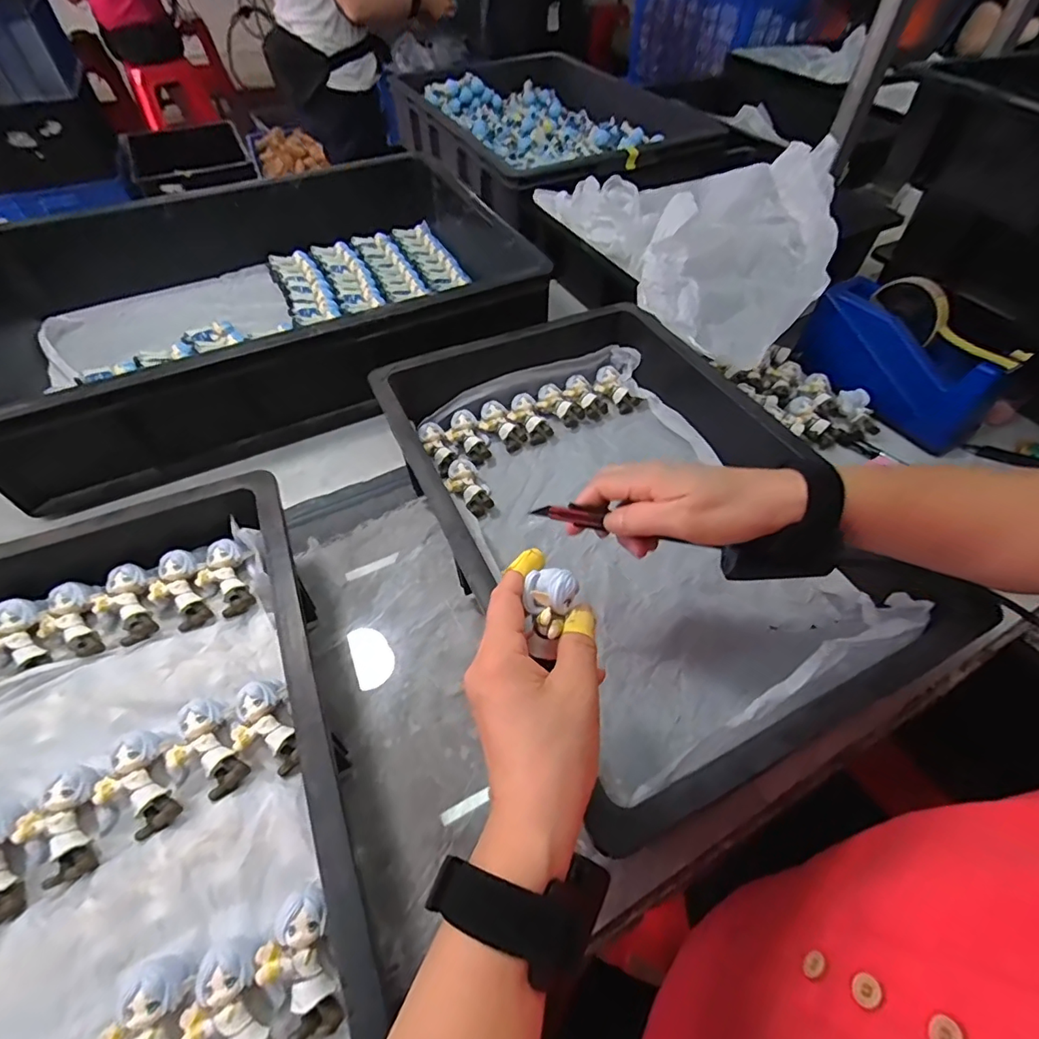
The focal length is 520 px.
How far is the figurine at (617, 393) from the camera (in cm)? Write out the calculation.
Edge pixels: (597, 370), (635, 408)
True size ≈ 6.4 cm
Size in the image = √((635 − 597)² + (408 − 370)²) = 54 px
Depth = focal length × true size / size in the image = 520 × 6.4 / 54 = 61.6 cm
